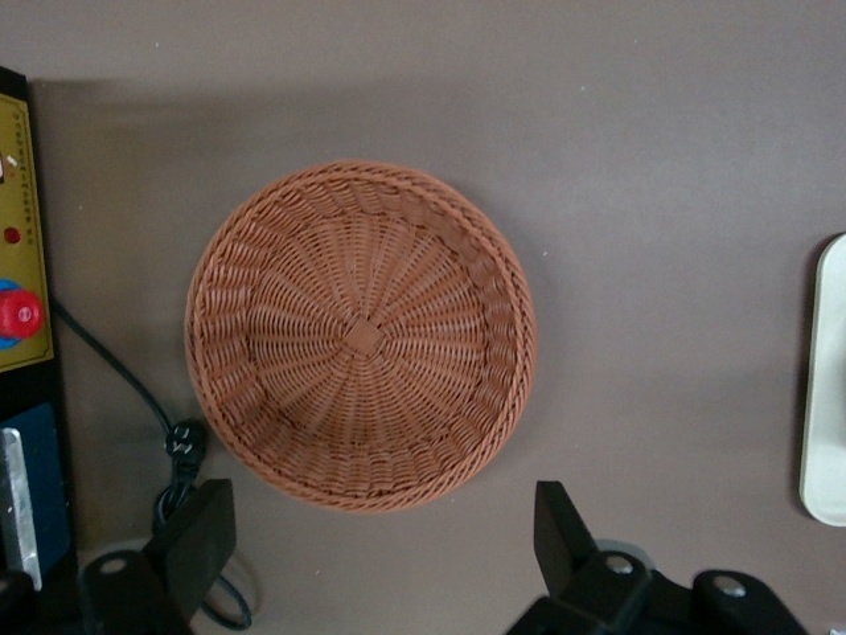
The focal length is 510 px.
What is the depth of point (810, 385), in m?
0.45
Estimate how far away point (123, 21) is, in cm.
44.9
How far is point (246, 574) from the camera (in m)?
0.52
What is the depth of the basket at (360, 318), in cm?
42.5
